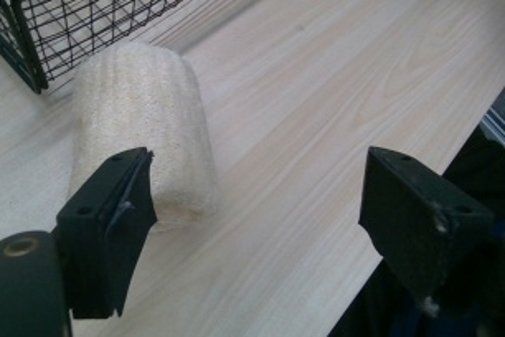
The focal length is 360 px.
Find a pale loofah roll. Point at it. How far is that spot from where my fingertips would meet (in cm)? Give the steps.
Where the fingertips would meet: at (253, 172), depth ≈ 11.4 cm
Pale loofah roll: at (139, 108), depth ≈ 14.7 cm
Forward = object depth − fingertip depth = 14.7 − 11.4 = 3.3 cm
Right of the fingertips ≈ -4.4 cm
Down from the fingertips ≈ -2.4 cm
Total distance = √(forward² + right² + down²) = √(3.3² + (-4.4)² + (-2.4)²) = 6.0 cm
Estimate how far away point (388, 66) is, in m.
0.282
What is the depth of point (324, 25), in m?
0.274
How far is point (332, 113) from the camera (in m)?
0.252
